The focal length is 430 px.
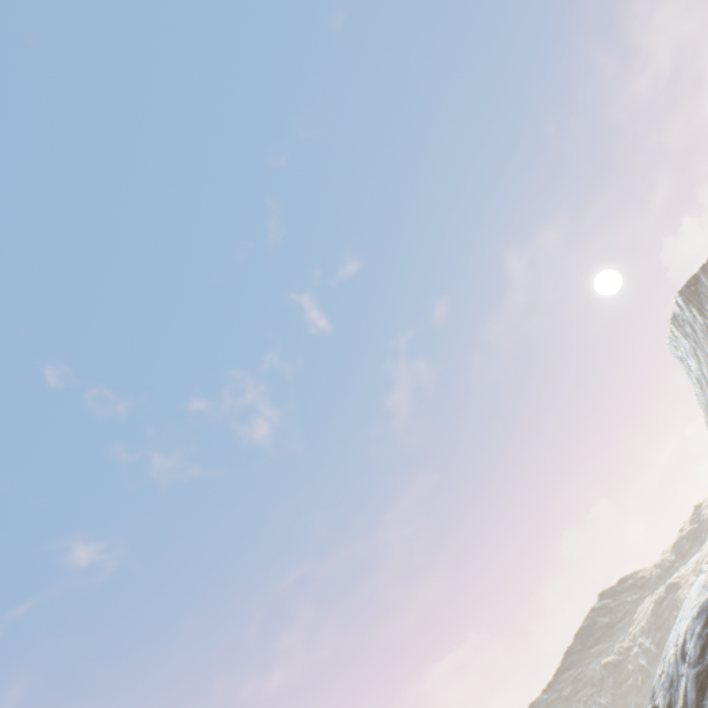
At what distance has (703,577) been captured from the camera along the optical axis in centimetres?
2672

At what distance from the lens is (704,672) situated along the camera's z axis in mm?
21627

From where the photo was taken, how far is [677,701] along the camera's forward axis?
23.0m

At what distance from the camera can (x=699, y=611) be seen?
2412cm

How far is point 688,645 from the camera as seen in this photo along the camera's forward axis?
24.0 meters
